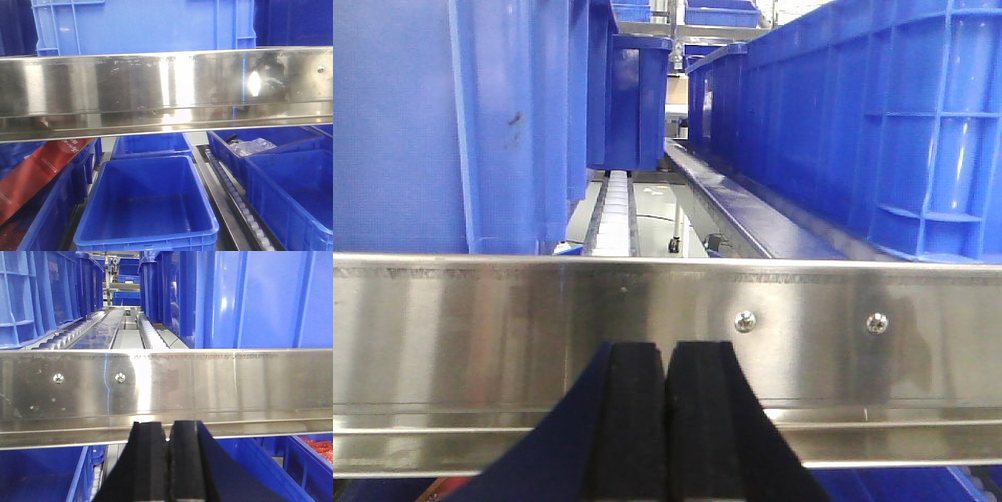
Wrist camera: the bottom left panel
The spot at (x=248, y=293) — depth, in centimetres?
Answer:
Around 27.0 centimetres.
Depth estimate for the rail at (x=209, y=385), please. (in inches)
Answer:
Around 10.7 inches.
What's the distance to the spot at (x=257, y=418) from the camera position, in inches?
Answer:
Around 11.2 inches.
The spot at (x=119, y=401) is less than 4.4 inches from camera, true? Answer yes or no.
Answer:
No.
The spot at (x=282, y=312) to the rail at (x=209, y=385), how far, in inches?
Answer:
Around 4.3 inches.
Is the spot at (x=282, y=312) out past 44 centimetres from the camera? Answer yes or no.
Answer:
No.
